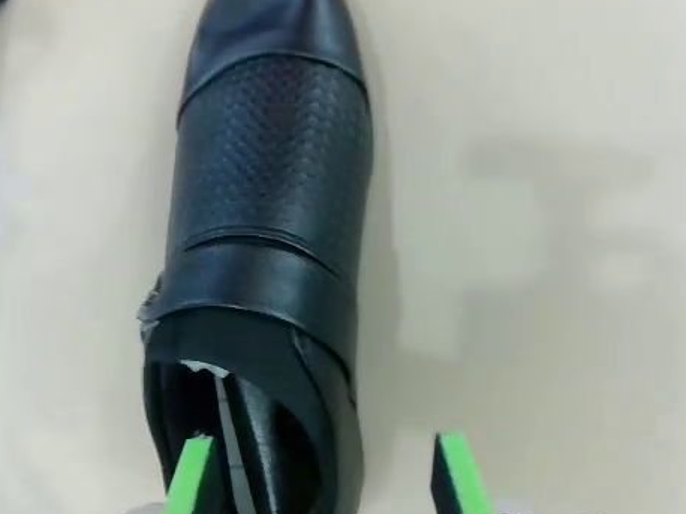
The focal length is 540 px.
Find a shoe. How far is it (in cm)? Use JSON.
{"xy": [247, 316], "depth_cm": 15.9}
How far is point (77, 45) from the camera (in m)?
0.253
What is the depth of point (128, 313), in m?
0.274
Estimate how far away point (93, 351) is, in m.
0.285
